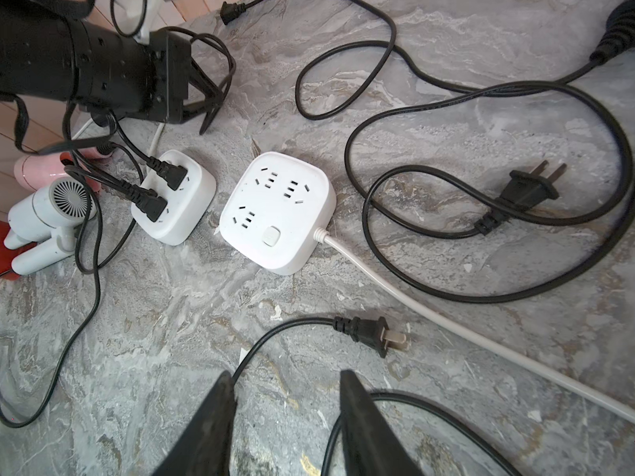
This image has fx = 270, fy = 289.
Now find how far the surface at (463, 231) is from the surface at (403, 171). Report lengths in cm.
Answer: approx 6.8 centimeters
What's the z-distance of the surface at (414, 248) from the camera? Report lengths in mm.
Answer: Depth: 225 millimeters.
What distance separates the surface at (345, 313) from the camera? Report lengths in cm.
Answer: About 22.6 centimeters from the camera.
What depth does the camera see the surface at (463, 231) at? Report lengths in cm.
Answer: Estimated at 21.3 centimeters.
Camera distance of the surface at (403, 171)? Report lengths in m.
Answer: It's 0.245 meters away.
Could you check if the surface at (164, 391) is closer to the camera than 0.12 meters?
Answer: no
